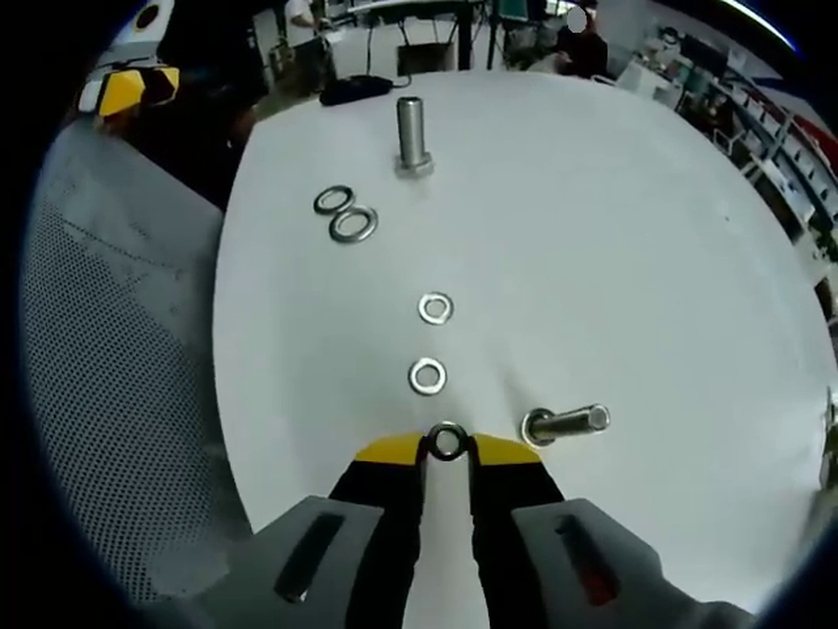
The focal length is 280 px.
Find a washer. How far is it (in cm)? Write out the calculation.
Position in the image: (426, 389)
Edges: (427, 358), (427, 395)
Apparent span = 395 - 358 = 37 px
Real span: about 1.9 cm
Depth = focal length * real span / apparent span = 280 * 1.9 / 37 = 14.4 cm
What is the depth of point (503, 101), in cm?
30.2
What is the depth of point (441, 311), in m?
0.156
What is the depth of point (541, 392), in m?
0.135
